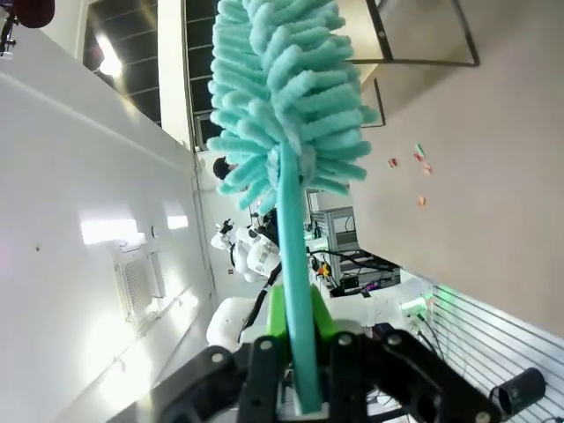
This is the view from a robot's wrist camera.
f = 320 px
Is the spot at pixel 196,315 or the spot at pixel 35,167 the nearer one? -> spot at pixel 35,167
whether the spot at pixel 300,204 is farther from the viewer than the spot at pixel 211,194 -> No.
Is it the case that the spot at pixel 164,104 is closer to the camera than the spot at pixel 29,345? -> No.
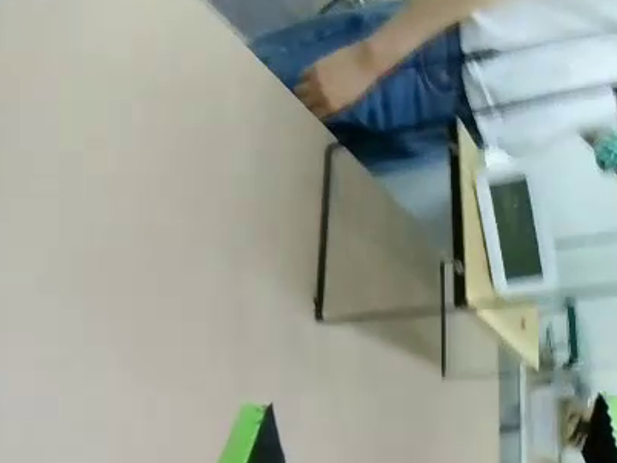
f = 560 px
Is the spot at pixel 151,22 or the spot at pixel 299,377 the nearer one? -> spot at pixel 151,22
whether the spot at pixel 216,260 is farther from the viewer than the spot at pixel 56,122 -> Yes.
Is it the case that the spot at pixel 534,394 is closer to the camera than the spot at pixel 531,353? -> No.
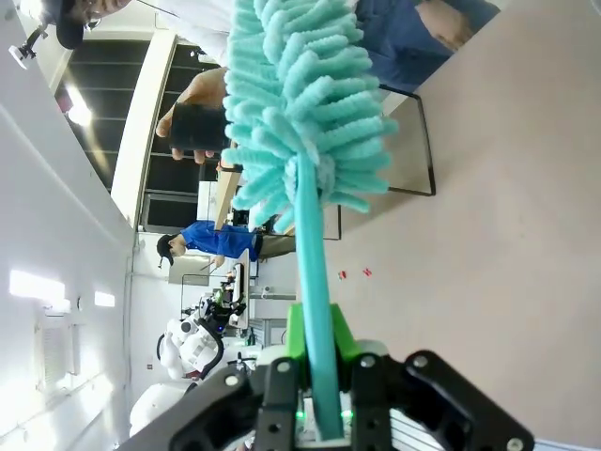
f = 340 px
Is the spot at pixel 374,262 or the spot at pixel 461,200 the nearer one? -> spot at pixel 461,200
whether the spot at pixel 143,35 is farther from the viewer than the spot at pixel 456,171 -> Yes.
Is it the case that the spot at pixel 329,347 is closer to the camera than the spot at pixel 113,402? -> Yes.
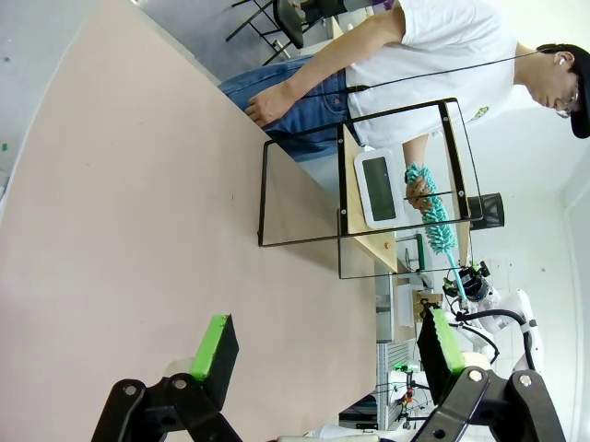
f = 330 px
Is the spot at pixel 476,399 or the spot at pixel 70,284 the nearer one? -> spot at pixel 476,399
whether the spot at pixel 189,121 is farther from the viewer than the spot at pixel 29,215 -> Yes.
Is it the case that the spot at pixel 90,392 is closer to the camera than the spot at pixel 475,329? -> Yes.
